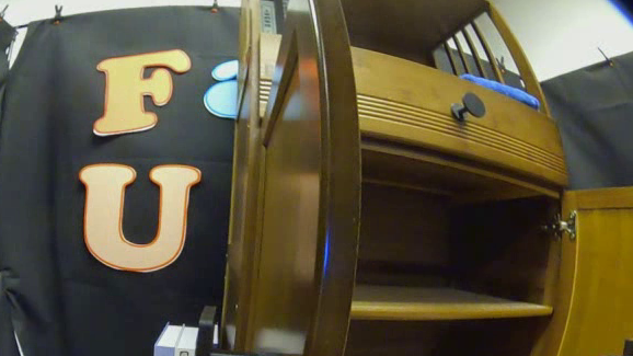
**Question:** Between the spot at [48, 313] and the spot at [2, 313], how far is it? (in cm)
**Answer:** 7.2 centimeters

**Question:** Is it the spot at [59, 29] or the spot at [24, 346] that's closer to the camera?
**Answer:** the spot at [24, 346]

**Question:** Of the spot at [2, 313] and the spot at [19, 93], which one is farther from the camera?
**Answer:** the spot at [19, 93]

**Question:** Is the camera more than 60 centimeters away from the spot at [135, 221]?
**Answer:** no

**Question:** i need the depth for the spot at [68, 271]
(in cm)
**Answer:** 36.4 centimeters

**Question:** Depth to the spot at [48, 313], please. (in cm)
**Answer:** 33.9 centimeters

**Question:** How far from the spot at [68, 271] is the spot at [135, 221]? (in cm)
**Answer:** 12.6 centimeters

